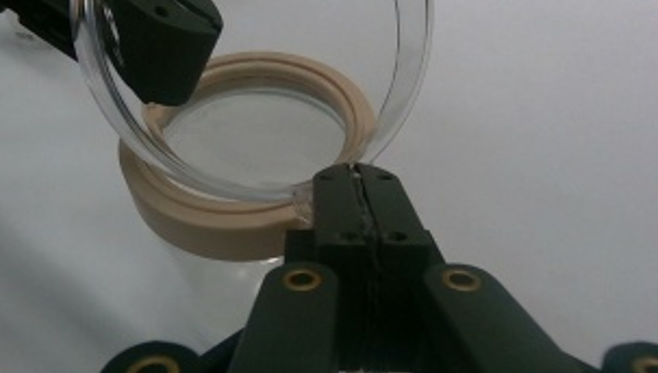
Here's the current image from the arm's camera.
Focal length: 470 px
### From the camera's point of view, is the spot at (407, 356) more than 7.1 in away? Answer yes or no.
no

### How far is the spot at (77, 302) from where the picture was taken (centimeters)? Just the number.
20.7

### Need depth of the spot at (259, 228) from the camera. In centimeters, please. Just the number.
12.2

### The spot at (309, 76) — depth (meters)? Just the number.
0.165

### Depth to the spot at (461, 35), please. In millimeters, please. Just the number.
345

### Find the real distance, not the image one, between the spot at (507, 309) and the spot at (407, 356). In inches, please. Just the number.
0.9

